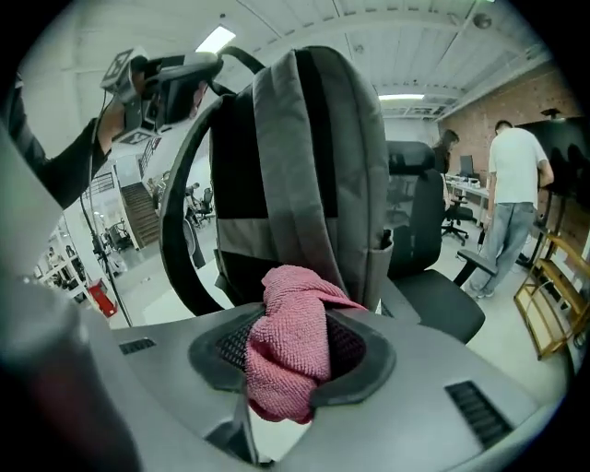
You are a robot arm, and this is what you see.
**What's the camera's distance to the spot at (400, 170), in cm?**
approx. 54cm

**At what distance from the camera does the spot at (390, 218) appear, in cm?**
approx. 58cm

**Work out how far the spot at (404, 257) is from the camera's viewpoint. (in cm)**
approx. 60cm

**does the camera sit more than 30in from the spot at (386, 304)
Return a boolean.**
false

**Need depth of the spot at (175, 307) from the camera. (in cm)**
approx. 31cm

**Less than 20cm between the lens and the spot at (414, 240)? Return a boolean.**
false

